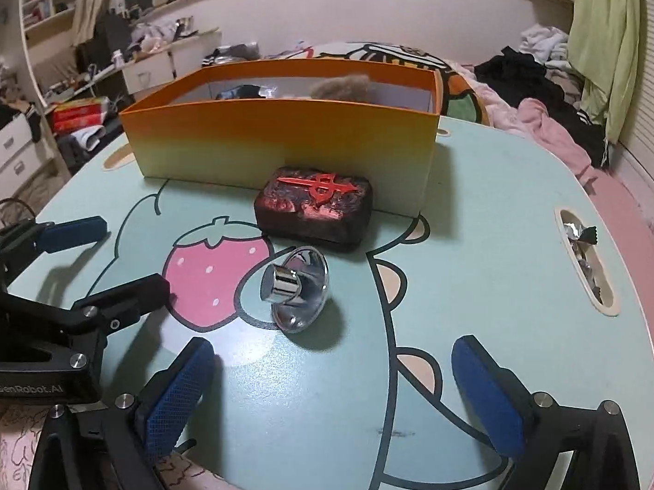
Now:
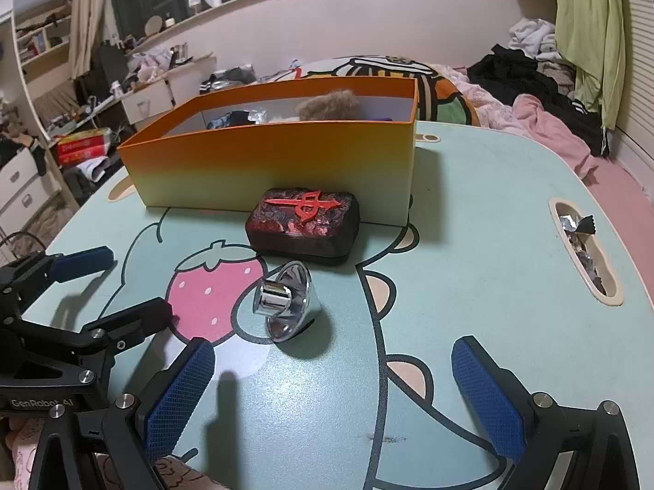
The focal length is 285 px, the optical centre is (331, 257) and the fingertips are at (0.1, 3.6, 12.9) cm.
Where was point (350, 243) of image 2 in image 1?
[363, 230]
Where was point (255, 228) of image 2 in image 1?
[265, 207]
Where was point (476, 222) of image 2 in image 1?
[485, 221]
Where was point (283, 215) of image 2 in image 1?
[296, 195]
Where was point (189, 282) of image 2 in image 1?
[189, 259]
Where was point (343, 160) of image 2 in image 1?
[359, 144]
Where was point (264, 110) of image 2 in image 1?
[275, 86]
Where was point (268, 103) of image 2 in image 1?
[279, 80]
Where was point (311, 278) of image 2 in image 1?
[327, 265]
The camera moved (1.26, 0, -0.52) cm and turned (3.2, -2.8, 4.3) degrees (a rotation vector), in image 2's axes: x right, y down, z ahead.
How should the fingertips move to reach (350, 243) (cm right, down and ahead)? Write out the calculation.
Same point in image 1: (363, 230)
Lens distortion: small
Corrected for the turn = (363, 230) rotated by (-3.2, 2.8, -4.3) degrees = (375, 243)
Shift in x = 375 − 350 = 25 px
Pixels from centre = 375 − 331 = 44 px
Depth = (focal length × move right − pixels from centre × move ahead) ÷ shift = (285 × 1.26 − 44 × (-0.52)) ÷ 25 = (359.1 − (-22.88)) ÷ 25 = 381.98 ÷ 25 = 15.3 cm
Right of the camera = (x − centre x) × depth ÷ focal length = (350 − 331) × 15.3 ÷ 285 = 1.0 cm
Down from the camera = (y − centre y) × depth ÷ focal length = (243 − 257) × 15.3 ÷ 285 = -0.8 cm
Offset = (right, down, depth) − fingertips = (1.0, -0.8, 15.3) − (0.1, 3.6, 12.9) = (0.9, -4.4, 2.4) cm
Between the fingers? no
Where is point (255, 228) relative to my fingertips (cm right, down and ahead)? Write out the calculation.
Same point in image 1: (265, 207)
Lens distortion: small
Corrected for the turn = (265, 207) rotated by (-3.2, 2.8, -4.3) degrees = (277, 228)
Shift in x = 277 − 255 = 22 px
Pixels from centre = 277 − 331 = -54 px
Depth = (focal length × move right − pixels from centre × move ahead) ÷ shift = (285 × 1.26 − (-54) × (-0.52)) ÷ 22 = (359.1 − 28.08) ÷ 22 = 331.02 ÷ 22 = 15.0 cm
Right of the camera = (x − centre x) × depth ÷ focal length = (255 − 331) × 15.0 ÷ 285 = -4.0 cm
Down from the camera = (y − centre y) × depth ÷ focal length = (228 − 257) × 15.0 ÷ 285 = -1.5 cm
Offset = (right, down, depth) − fingertips = (-4.0, -1.5, 15.0) − (0.1, 3.6, 12.9) = (-4.1, -5.1, 2.1) cm
Between the fingers? no
